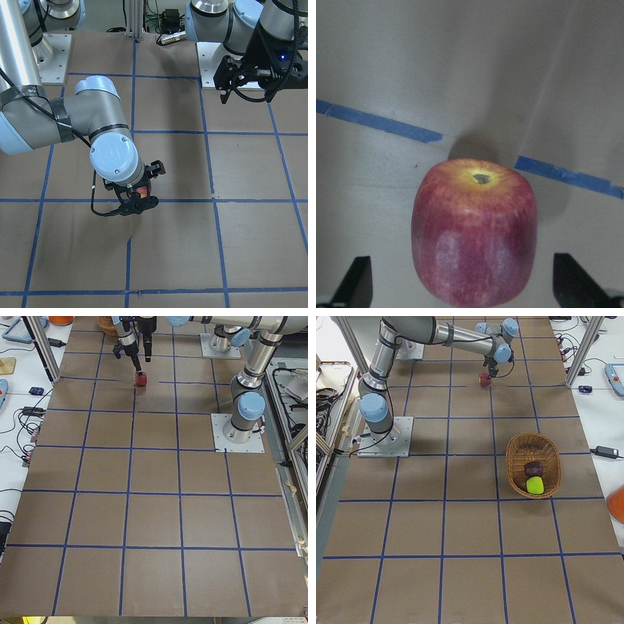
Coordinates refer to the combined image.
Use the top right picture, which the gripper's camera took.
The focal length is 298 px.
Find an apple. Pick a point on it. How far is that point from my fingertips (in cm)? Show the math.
Where the fingertips would meet: at (460, 261), depth ~ 16.0 cm
Apple: at (474, 231), depth ~ 14.2 cm
Ahead = object depth - fingertip depth = 14.2 - 16.0 = -1.8 cm
Right of the fingertips ~ 0.5 cm
Down from the fingertips ~ -2.1 cm
Straight-line distance = sqrt(ahead**2 + right**2 + down**2) = sqrt((-1.8)**2 + 0.5**2 + (-2.1)**2) = 2.8 cm
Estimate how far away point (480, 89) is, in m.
0.181
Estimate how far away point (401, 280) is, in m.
0.261
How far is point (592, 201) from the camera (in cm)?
19.3
